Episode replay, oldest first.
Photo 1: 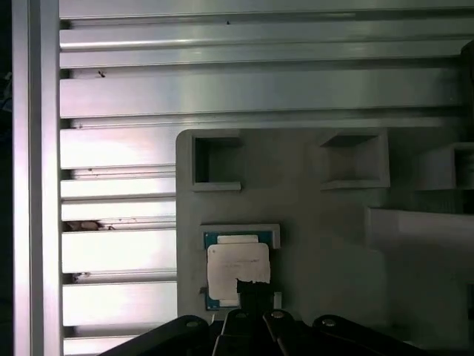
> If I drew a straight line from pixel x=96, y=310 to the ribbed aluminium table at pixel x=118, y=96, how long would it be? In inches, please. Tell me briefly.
Roughly 6.5 inches.
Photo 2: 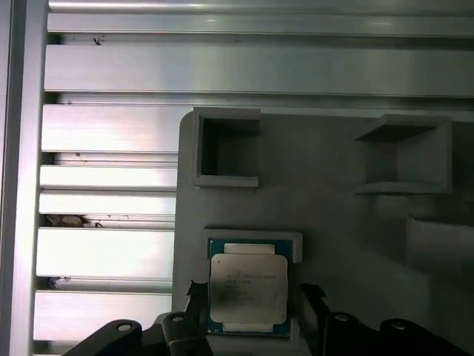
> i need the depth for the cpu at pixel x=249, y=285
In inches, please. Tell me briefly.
About 6.4 inches from the camera.
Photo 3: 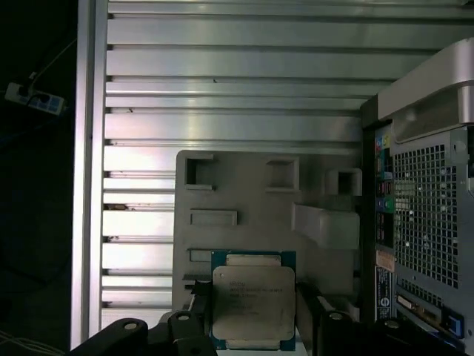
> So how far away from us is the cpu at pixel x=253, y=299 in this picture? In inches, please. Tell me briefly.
6.0 inches from the camera.
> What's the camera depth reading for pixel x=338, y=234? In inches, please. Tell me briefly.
Roughly 8.4 inches.
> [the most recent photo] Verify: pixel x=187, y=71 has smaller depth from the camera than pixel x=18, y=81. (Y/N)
Y
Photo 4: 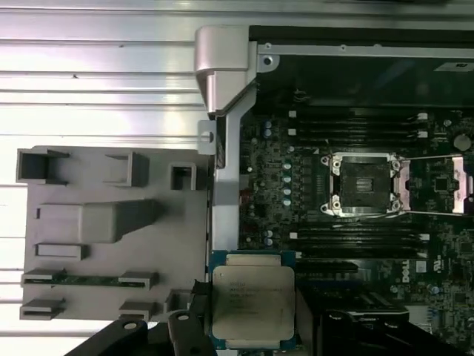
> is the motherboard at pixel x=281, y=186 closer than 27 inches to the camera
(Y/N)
Y
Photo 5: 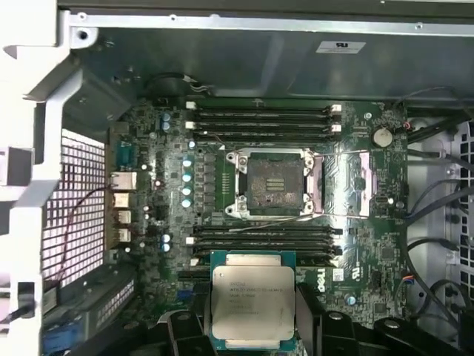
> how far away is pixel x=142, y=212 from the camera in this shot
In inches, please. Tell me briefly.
About 12.0 inches from the camera.
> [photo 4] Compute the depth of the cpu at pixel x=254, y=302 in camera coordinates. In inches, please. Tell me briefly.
Roughly 6.0 inches.
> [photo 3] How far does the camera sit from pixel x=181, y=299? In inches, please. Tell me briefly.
Close to 13.6 inches.
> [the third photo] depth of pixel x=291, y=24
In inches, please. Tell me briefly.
Its depth is about 14.4 inches.
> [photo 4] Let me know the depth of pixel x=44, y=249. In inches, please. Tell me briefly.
Around 13.3 inches.
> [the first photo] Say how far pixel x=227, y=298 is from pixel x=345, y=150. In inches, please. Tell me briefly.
About 5.4 inches apart.
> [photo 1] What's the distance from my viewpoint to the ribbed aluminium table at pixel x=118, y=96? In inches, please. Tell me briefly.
Looks like 9.0 inches.
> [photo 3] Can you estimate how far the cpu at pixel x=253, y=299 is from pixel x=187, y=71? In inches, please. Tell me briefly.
Just about 11.7 inches.
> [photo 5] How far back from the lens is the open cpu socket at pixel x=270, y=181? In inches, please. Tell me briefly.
The open cpu socket at pixel x=270, y=181 sits about 12.1 inches away.
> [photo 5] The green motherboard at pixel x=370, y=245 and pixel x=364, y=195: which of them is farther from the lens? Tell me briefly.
The more distant is the green motherboard at pixel x=370, y=245.
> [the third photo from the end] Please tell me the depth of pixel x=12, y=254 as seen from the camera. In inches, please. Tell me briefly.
Close to 45.8 inches.
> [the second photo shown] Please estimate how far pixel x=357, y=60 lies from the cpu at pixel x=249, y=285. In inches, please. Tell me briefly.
Around 6.1 inches, point to point.
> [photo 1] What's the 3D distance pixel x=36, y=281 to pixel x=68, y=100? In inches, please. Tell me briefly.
That's roughly 5.6 inches.
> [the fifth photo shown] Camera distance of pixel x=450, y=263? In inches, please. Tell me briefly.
Close to 12.8 inches.
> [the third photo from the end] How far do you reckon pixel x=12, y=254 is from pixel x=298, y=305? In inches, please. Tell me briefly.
Close to 54.8 inches.
